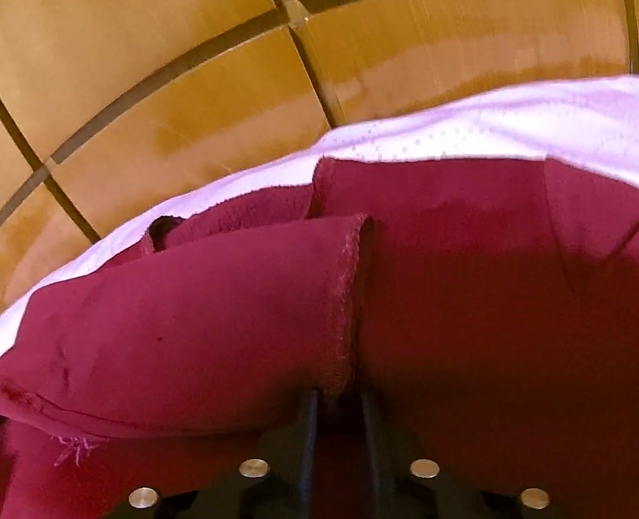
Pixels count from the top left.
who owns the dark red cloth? Can't tell who owns it from a photo.
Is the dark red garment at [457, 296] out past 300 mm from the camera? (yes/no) No
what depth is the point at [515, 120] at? Close to 233 mm.
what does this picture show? A black gripper at a folded dark red cloth, with pale material and a glossy yellow-brown panelled surface beyond it.
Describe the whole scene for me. A dark red piece of fabric, partly folded over on the left with some loose threads, fills most of the view. Behind it is a strip of pale white-lilac material, then a glossy yellow-brown tiled or panelled surface with dark lines. Two black gripper fingers with round metal fasteners come in from the bottom edge.
